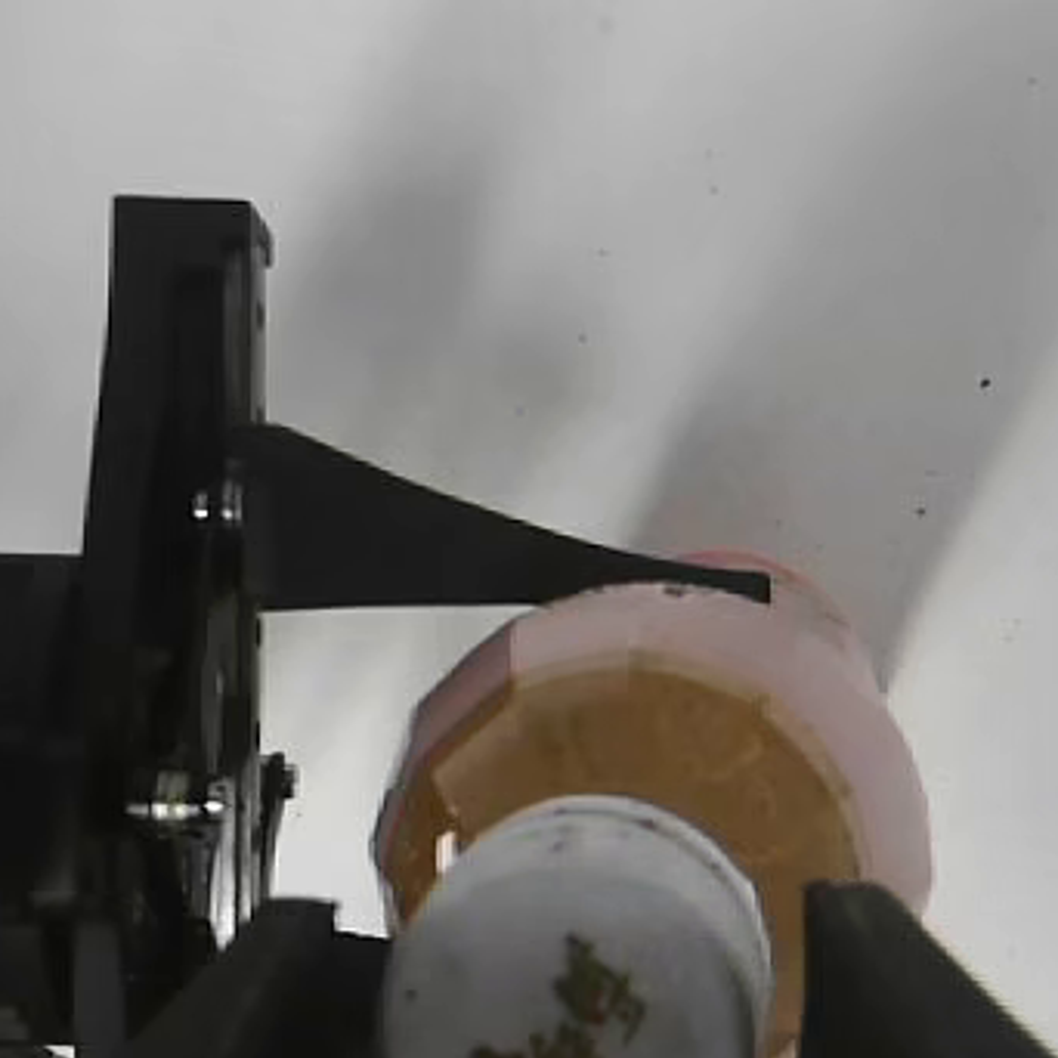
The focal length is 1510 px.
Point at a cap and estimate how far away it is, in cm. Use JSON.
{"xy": [573, 1006], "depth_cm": 11.7}
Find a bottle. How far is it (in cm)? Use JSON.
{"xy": [555, 904], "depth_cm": 11.5}
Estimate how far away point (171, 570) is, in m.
0.203
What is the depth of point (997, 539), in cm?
32.0
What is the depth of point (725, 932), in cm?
11.7
